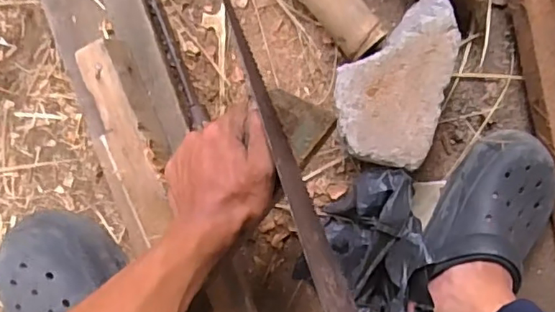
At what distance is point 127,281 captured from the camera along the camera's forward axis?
0.354 metres

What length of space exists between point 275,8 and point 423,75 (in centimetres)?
18.6

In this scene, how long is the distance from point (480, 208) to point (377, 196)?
0.359ft

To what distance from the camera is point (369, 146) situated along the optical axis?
576 mm

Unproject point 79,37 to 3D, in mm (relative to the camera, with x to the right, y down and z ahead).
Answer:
(-204, -122, 614)

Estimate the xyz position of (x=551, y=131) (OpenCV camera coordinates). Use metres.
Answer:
(0.305, -0.027, 0.607)

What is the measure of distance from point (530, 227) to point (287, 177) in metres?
0.326

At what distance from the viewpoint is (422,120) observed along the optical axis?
1.892 feet

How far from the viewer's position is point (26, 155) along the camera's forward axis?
0.651 meters

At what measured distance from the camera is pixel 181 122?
23.56 inches

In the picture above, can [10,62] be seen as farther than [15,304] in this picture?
Yes

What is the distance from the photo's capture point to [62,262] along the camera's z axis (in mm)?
479

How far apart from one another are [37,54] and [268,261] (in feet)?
1.136

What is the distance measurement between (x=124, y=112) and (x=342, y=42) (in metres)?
0.239

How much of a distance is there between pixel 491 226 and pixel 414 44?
8.11 inches

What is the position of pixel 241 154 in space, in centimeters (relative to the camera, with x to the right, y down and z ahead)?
(-2.7, 0.0, 44.7)

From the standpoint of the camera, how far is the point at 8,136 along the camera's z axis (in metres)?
0.653

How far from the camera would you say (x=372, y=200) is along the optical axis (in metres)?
0.587

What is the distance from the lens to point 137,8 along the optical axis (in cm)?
59.3
